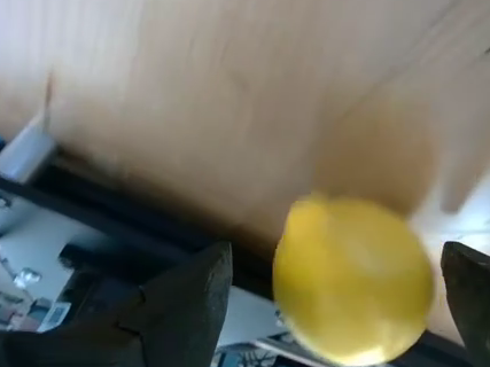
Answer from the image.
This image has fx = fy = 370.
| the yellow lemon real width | 4.5 cm. |
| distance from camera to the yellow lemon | 9.3 cm. |
